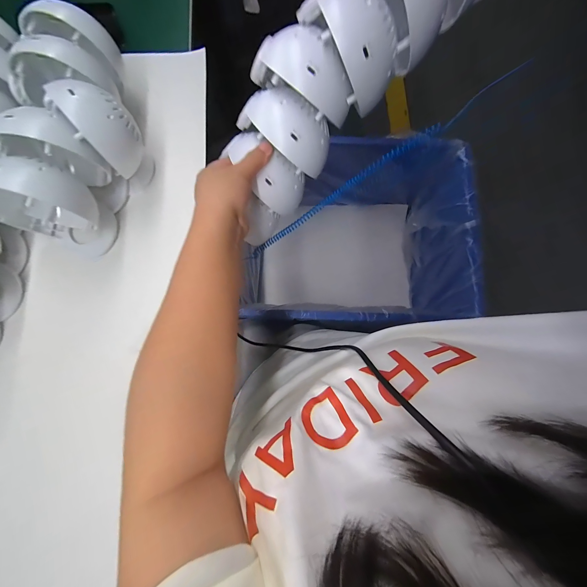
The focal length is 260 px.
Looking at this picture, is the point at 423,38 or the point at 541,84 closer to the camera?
the point at 423,38

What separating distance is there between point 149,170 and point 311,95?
26.4 centimetres

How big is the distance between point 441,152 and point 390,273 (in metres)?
0.34

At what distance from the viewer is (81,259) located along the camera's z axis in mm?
371

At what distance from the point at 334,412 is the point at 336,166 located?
2.025 feet

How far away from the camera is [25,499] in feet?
1.15

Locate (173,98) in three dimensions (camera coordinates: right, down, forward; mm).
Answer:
(-190, -309, 417)

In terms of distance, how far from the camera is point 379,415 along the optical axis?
185mm

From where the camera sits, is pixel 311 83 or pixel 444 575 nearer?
pixel 444 575

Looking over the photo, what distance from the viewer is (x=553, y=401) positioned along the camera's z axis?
0.13 meters

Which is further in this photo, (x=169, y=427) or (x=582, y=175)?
(x=582, y=175)

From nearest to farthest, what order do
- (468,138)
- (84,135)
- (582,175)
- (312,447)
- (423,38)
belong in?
1. (312,447)
2. (423,38)
3. (84,135)
4. (582,175)
5. (468,138)

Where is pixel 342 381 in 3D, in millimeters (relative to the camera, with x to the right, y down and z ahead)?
(40, 73, 218)

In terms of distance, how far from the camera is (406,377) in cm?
18.7

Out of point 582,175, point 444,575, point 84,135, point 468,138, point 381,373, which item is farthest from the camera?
point 468,138

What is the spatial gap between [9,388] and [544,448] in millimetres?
541

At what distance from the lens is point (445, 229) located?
24.54 inches

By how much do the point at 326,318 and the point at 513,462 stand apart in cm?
40.5

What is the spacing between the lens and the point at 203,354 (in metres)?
0.21

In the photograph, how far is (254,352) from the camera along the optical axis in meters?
0.53

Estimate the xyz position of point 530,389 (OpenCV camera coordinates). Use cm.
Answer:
(13.1, 5.3, 14.5)

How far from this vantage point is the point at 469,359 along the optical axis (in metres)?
0.18

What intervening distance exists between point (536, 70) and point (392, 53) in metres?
0.33
